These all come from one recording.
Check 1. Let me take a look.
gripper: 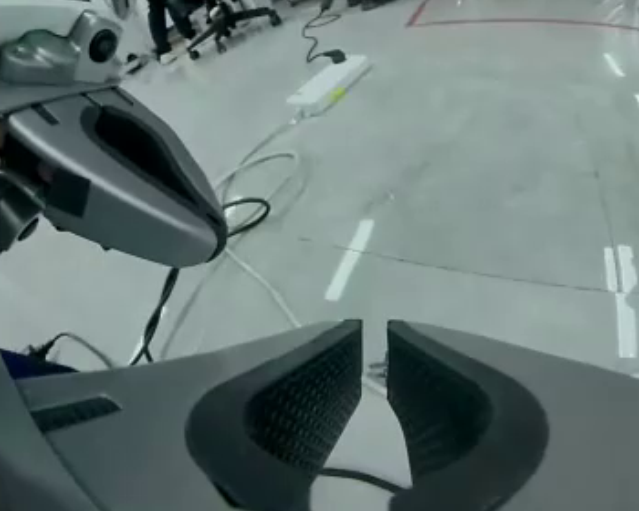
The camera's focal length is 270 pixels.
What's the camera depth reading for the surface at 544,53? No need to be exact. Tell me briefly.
Looks like 35 centimeters.
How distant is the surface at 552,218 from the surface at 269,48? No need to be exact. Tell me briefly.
Around 123 centimeters, point to point.
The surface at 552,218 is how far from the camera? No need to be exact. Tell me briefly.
Estimated at 23 centimeters.
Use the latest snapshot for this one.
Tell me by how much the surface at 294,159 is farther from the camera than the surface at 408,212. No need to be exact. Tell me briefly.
Close to 13 centimeters.
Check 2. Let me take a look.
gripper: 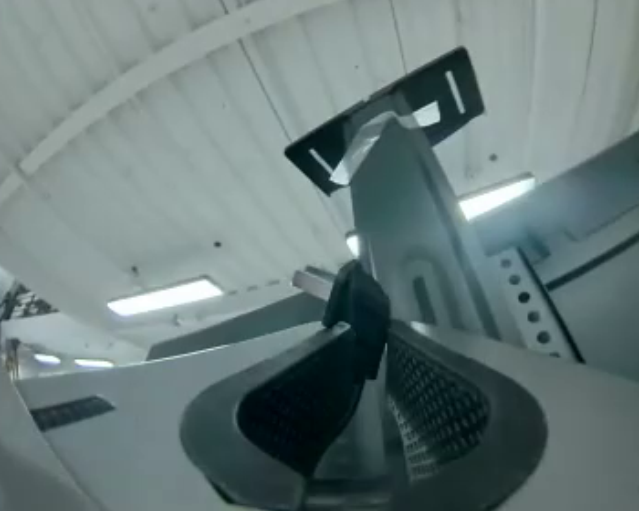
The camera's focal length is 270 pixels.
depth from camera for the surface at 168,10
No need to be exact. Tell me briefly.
Estimated at 94 centimeters.
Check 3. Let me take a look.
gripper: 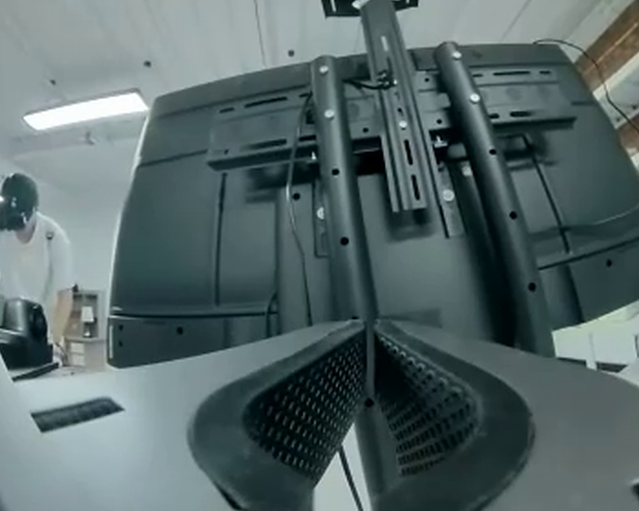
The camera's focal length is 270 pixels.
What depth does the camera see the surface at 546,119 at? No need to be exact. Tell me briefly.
I'd say 33 centimeters.
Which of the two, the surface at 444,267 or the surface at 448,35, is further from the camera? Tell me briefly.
The surface at 448,35 is more distant.
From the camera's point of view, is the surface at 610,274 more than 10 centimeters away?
yes
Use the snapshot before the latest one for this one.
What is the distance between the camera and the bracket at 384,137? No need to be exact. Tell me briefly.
Around 23 centimeters.
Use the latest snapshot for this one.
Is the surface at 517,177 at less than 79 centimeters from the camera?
yes
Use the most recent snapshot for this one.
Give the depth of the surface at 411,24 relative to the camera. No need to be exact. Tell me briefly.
Looks like 149 centimeters.
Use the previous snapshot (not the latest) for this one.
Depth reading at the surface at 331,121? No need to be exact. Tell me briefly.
Its depth is about 32 centimeters.
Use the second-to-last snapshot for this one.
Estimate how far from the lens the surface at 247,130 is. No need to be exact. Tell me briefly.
147 centimeters or so.
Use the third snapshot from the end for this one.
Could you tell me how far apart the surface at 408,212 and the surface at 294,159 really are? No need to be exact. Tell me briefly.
roughly 22 centimeters
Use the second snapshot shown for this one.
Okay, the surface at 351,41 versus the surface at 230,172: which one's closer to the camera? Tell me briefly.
The surface at 351,41 is the nearer one.
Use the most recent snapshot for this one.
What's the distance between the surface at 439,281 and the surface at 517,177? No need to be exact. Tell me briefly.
25 centimeters or so.
